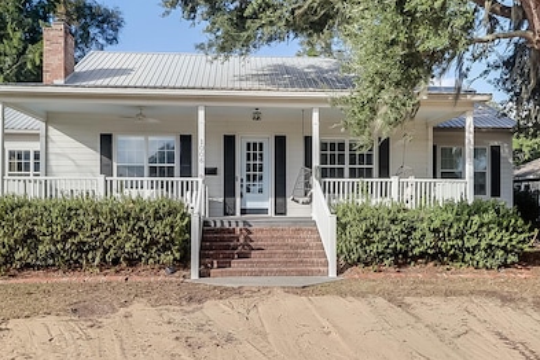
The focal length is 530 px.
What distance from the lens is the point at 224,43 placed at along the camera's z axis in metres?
12.5

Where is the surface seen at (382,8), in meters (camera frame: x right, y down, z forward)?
(1.71, -2.59, 8.15)

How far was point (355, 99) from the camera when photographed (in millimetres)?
10343

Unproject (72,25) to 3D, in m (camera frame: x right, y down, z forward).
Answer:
(-10.99, -8.57, 30.08)

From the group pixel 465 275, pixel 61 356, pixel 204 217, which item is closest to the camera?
pixel 61 356

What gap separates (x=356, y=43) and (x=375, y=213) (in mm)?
3169

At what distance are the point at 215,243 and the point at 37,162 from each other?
8.84 metres

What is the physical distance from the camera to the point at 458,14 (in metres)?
7.96

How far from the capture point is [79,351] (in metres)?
5.42

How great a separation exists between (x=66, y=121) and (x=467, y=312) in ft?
37.2

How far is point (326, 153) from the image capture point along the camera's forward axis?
1476 centimetres

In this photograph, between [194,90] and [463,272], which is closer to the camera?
[463,272]

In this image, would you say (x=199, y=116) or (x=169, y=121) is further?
(x=169, y=121)

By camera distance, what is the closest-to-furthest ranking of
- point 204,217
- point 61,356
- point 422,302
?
point 61,356, point 422,302, point 204,217

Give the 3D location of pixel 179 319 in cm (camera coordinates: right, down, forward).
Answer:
(-114, 176, 665)

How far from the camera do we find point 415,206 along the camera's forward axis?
37.0ft

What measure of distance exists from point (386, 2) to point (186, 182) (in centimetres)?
639

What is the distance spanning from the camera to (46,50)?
14590 mm

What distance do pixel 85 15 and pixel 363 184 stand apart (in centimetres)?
2460

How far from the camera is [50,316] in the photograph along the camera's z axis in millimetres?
6676

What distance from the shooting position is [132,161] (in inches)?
565

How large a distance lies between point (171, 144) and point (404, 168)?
6.46 metres

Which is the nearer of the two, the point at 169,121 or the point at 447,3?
the point at 447,3
